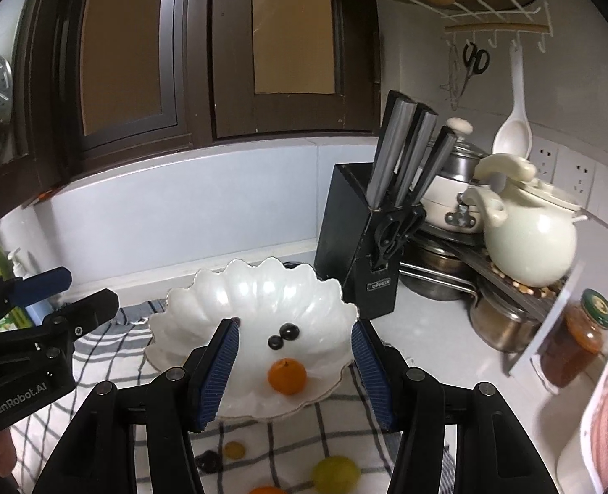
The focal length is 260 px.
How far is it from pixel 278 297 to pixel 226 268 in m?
0.102

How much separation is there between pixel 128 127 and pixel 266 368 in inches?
21.03

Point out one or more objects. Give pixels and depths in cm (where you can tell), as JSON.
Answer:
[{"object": "green-yellow fruit", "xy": [335, 475], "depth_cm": 16.7}, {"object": "black knife block", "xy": [358, 238], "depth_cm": 32.1}, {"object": "jar", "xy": [577, 338]}, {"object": "cream teapot", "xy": [531, 233]}, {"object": "small yellow fruit", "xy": [234, 450], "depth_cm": 20.5}, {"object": "white scalloped bowl", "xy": [258, 296], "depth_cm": 42.2}]

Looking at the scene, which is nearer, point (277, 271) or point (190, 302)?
point (190, 302)

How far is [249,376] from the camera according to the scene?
305mm

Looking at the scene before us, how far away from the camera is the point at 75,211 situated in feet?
1.048

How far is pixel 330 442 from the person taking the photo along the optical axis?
22.9 centimetres

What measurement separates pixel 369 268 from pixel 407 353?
0.465ft

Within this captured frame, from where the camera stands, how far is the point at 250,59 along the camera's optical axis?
375 millimetres

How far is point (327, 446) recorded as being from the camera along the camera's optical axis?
8.85 inches

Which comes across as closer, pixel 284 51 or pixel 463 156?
pixel 463 156

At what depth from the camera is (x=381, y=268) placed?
0.370 m

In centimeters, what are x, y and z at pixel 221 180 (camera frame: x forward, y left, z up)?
(40.6, 13.6, 11.2)

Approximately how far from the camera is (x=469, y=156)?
1.094 ft

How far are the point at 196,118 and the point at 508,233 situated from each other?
1.710 feet

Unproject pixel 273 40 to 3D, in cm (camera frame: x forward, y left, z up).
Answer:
(38.0, 5.4, 39.7)

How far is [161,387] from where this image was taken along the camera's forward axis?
0.064 m
